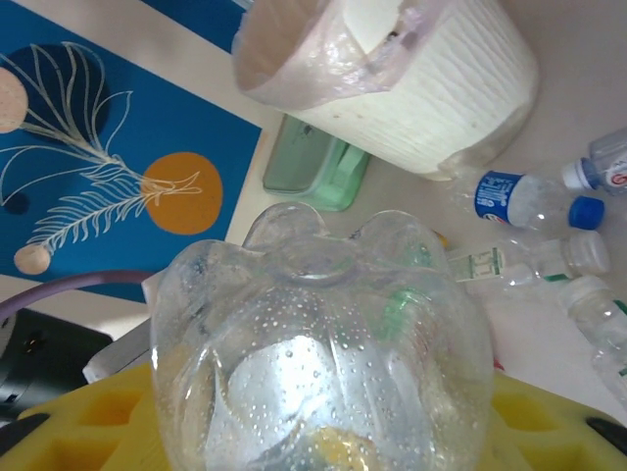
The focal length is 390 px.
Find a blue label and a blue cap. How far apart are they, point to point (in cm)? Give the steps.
Blue label: pixel (495, 188), depth ≈ 41.0 cm
Blue cap: pixel (586, 213), depth ≈ 35.5 cm
Gap in the image plane ≈ 6.6 cm
Depth gap = 41.0 - 35.5 = 5.5 cm
Straight-line distance = sqrt(gap in the image plane^2 + depth gap^2) = sqrt(6.6^2 + 5.5^2) = 8.6 cm
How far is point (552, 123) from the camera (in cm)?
44.1
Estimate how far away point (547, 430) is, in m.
0.062
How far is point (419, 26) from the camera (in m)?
0.325
